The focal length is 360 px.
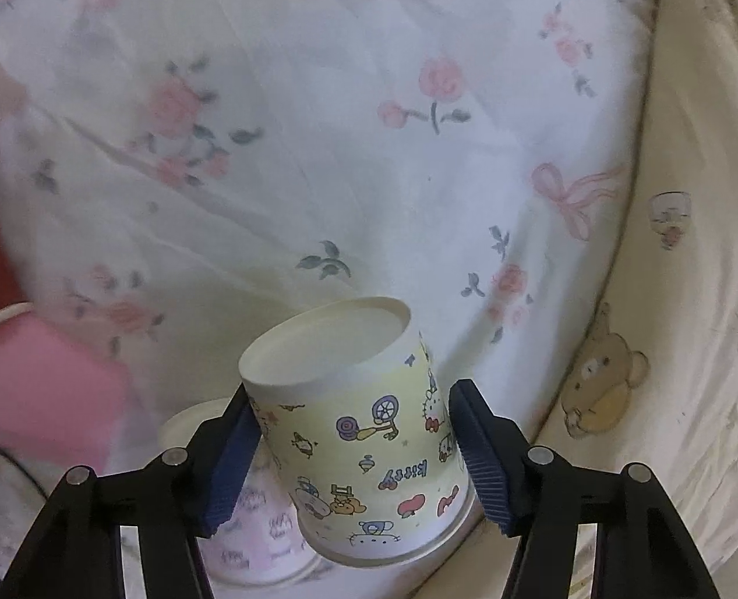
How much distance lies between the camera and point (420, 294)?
160 millimetres

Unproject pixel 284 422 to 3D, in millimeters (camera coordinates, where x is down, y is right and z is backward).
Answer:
(32, -22, -88)

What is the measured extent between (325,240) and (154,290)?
0.077 meters

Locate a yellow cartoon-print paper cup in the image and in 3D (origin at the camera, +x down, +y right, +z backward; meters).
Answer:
[367,432], at (0.033, 0.000, -0.085)

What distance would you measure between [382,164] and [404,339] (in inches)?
3.24

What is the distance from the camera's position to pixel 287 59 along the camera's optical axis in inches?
4.62

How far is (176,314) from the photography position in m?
0.138

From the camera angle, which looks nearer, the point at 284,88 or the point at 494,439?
the point at 494,439

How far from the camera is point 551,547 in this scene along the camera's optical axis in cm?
4.8

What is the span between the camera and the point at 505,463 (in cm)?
7.4

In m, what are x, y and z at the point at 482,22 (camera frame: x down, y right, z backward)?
(-0.131, 0.055, -0.126)

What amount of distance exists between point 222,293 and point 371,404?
0.088m

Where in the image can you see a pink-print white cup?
(250, 537)

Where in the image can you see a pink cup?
(17, 379)

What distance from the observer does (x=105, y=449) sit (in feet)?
0.464

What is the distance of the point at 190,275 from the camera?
136 millimetres

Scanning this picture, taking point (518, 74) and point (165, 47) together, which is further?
point (518, 74)

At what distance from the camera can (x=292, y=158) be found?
0.132 m

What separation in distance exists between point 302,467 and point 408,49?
0.161 meters

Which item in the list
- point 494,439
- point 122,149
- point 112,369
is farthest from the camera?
point 112,369
